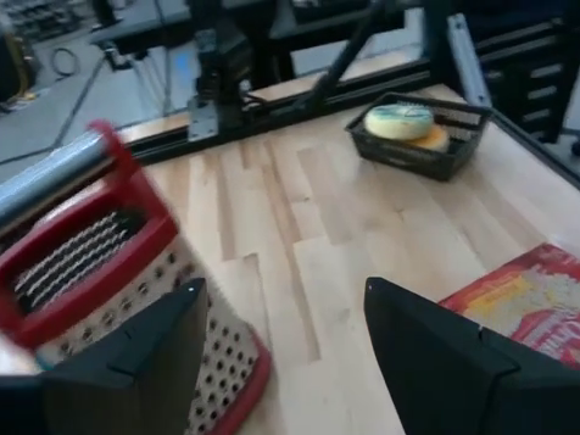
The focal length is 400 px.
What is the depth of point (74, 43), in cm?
475.9
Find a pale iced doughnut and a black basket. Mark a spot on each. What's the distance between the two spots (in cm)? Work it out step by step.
Pale iced doughnut: pixel (399, 122), depth ≈ 48.0 cm
Black basket: pixel (461, 117), depth ≈ 51.7 cm
Offset across the image ≈ 9.8 cm
Depth offset = 51.7 - 48.0 = 3.7 cm
Total distance = √(offset across the image² + depth offset²) = √(9.8² + 3.7²) = 10.5 cm
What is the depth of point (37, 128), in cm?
336.7
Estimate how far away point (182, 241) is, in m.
0.249
